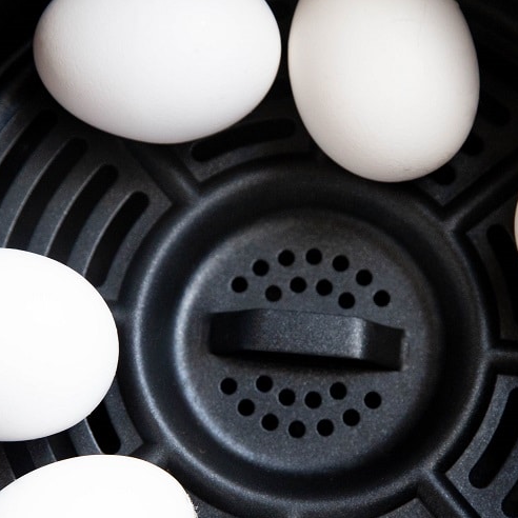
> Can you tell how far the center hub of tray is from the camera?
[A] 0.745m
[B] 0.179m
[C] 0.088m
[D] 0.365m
D
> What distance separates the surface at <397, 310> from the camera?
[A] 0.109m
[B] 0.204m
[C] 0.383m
C
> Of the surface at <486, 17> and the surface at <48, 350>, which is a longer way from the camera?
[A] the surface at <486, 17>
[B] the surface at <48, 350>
A
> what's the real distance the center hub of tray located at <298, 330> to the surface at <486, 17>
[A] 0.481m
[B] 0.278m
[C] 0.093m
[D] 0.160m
C
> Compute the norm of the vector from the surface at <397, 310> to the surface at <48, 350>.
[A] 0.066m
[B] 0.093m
B
